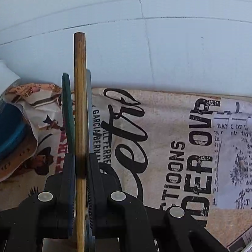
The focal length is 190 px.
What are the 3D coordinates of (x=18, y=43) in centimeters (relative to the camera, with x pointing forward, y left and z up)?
(27.7, 18.7, 15.0)

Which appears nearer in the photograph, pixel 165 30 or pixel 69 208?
pixel 69 208

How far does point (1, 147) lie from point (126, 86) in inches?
9.34

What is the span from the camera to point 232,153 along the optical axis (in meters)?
0.266

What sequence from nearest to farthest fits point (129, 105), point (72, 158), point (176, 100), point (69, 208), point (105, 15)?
point (69, 208)
point (72, 158)
point (105, 15)
point (176, 100)
point (129, 105)

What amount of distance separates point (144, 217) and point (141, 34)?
0.234m

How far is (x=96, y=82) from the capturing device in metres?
0.321

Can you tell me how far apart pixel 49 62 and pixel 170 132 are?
0.793 feet

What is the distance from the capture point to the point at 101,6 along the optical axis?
0.214 metres

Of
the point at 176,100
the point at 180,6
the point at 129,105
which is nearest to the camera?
the point at 180,6

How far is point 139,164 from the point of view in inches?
11.12

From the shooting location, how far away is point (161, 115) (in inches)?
12.80

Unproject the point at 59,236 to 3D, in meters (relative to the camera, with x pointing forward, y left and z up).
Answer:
(0.063, 0.023, -0.045)

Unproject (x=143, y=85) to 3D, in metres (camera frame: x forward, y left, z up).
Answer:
(0.308, -0.030, 0.065)

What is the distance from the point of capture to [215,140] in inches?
11.28

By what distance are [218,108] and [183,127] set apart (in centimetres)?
7.1

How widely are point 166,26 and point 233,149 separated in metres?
0.209

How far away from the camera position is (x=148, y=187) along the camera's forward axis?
0.842ft

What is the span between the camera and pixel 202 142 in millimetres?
288

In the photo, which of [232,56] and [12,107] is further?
[12,107]

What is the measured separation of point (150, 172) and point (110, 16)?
0.224 m

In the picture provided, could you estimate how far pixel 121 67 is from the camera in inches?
11.39

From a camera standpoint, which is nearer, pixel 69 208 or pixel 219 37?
pixel 69 208
